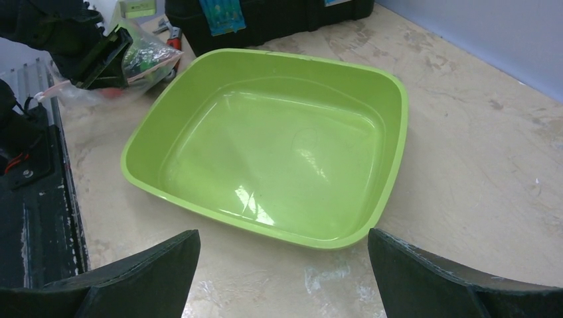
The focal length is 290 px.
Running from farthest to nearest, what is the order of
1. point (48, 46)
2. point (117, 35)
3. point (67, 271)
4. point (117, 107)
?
1. point (117, 107)
2. point (67, 271)
3. point (117, 35)
4. point (48, 46)

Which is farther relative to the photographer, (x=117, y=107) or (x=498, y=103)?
(x=117, y=107)

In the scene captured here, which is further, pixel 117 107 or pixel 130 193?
pixel 117 107

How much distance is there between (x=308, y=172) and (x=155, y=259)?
33.8cm

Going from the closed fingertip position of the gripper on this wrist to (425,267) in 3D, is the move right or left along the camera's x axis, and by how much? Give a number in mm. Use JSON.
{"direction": "right", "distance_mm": 45}

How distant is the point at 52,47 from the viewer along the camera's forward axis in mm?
325

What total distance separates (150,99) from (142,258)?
548 millimetres

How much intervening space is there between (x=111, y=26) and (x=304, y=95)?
0.29m

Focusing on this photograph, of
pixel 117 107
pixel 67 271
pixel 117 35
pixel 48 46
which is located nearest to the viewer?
pixel 48 46

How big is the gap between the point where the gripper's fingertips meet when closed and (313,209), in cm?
25.0

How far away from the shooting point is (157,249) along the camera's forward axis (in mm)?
106

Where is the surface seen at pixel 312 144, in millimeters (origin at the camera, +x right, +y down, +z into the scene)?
(40, -28, 451)

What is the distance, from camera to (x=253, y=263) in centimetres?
36.7

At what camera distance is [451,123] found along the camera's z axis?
440 millimetres

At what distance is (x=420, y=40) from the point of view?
1.822 feet

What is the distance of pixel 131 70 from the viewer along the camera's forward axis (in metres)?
0.51

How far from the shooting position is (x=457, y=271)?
0.09 meters

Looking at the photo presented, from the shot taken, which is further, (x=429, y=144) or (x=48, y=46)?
(x=429, y=144)

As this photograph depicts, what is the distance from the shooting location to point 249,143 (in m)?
0.47

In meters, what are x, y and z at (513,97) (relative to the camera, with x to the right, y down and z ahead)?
(0.360, -0.104, 0.451)

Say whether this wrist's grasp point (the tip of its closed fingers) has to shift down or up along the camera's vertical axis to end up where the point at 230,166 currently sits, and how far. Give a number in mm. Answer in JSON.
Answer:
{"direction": "up", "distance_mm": 30}

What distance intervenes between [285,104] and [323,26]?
9.45 inches

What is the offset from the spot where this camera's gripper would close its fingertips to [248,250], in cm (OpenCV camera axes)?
(-4.7, 7.9, 23.0)

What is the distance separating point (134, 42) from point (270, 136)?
306mm

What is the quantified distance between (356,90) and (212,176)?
10.23 inches

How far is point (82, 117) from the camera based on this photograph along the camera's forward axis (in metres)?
0.57

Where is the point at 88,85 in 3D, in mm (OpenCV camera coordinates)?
(-265, -104, 382)
